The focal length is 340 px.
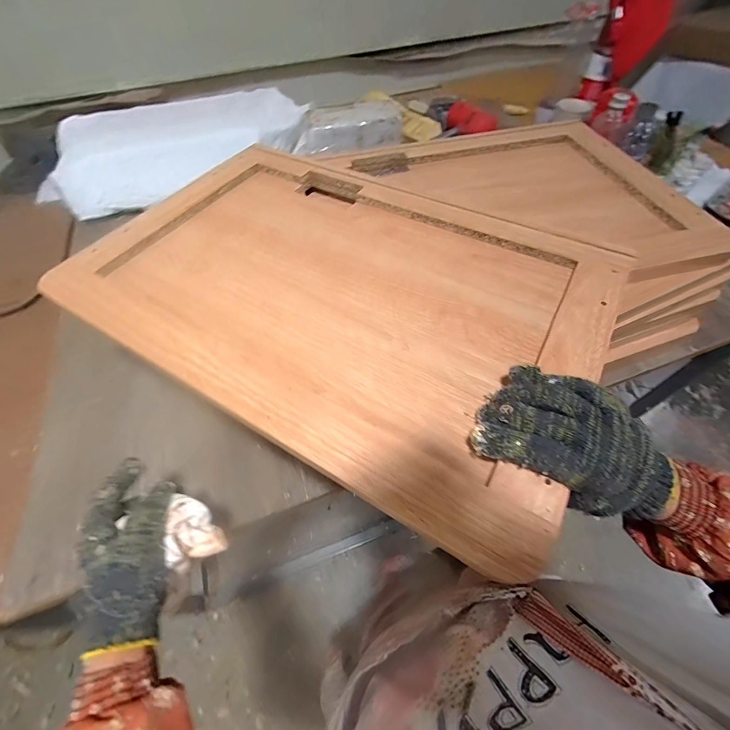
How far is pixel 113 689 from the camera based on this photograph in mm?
237

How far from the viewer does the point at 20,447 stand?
0.505 metres

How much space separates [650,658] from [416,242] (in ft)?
1.331

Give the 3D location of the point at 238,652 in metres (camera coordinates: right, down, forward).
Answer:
(-0.375, 0.852, 1.010)

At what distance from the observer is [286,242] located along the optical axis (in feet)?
1.420

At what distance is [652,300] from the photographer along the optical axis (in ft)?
1.410

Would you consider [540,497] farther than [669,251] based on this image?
No

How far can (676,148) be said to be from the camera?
72.3 centimetres

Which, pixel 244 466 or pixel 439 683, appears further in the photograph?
pixel 244 466

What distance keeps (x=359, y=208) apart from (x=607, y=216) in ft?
1.210

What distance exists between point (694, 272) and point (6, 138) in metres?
1.468

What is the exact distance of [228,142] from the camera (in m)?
0.771

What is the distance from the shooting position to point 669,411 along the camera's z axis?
4.409 ft

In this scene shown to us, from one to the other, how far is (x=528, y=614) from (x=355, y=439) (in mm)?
163

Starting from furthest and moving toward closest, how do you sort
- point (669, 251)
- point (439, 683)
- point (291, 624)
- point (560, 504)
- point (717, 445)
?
1. point (717, 445)
2. point (291, 624)
3. point (669, 251)
4. point (560, 504)
5. point (439, 683)

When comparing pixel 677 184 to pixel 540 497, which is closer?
pixel 540 497

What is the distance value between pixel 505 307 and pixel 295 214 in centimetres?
30.2

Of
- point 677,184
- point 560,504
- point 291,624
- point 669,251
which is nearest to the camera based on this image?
point 560,504

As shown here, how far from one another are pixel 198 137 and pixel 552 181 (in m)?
0.751

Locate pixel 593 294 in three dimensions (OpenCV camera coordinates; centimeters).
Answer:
(23.7, -7.4, 35.3)

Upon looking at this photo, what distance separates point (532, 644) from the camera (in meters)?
0.207

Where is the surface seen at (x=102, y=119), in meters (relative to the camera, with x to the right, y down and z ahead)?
(-0.616, -0.575, 0.798)

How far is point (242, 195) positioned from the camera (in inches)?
19.31
